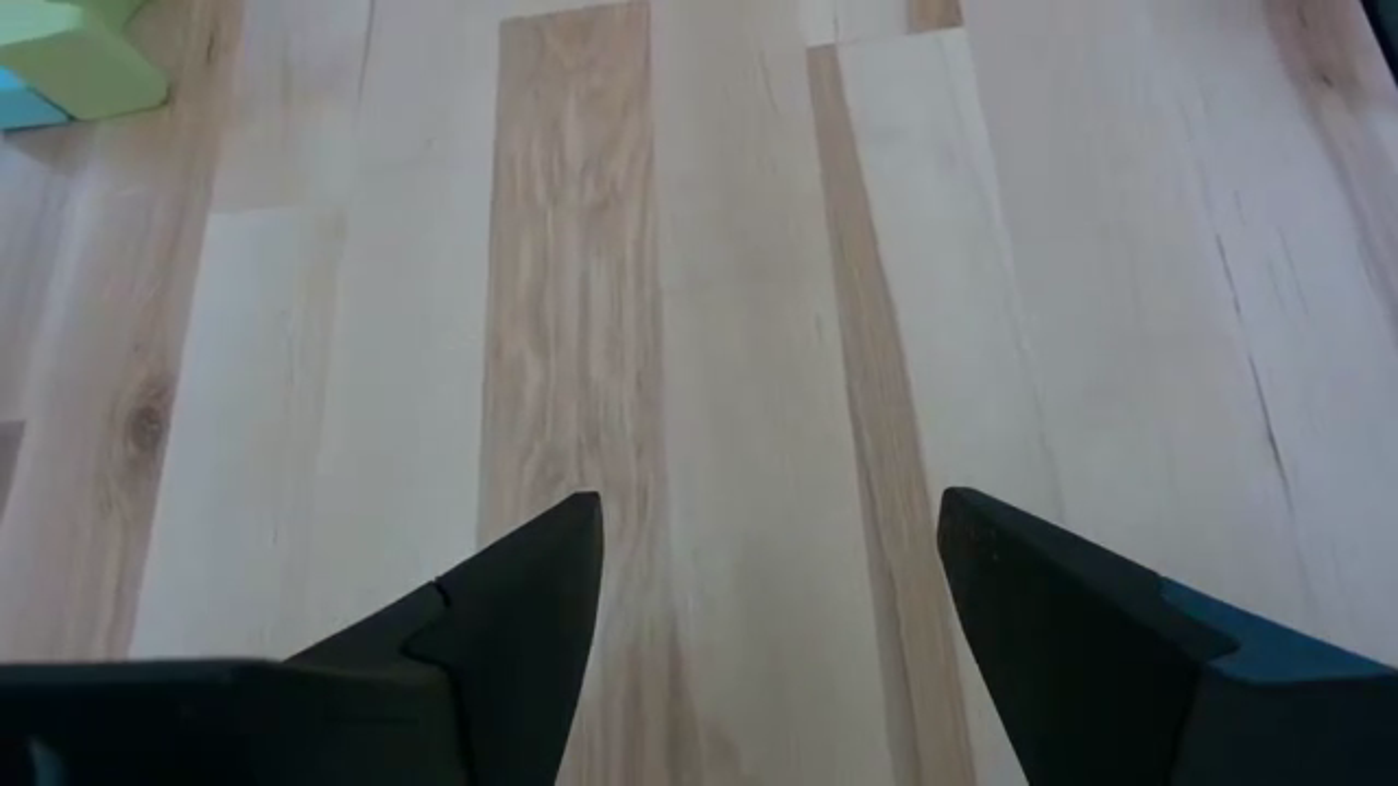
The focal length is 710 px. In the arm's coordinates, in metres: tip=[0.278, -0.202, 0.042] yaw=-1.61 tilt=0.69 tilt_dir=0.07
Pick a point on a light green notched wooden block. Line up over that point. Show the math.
Light green notched wooden block: pixel (66, 51)
Spot straight below the gripper: (773, 561)
Offset right in the picture: about -0.195 m
Offset up in the picture: about 0.140 m
Picture right, in the arm's axes = (cos(yaw), sin(yaw)) = (cos(-1.61), sin(-1.61)) = (-0.039, -0.999)
Picture up, in the arm's axes = (-sin(yaw), cos(yaw)) = (0.999, -0.039)
Move = offset right * picture right + offset up * picture up = -0.195 * (-0.039, -0.999) + 0.140 * (0.999, -0.039) = (0.147, 0.189) m
Goal = tip + move = (0.278, -0.202) + (0.147, 0.189) = (0.425, -0.013) m
Length of the move = sqrt(0.147^2 + 0.189^2) = 0.239 m
Lined up already (within 0.02 m)? 0.239 >= 0.02, so no
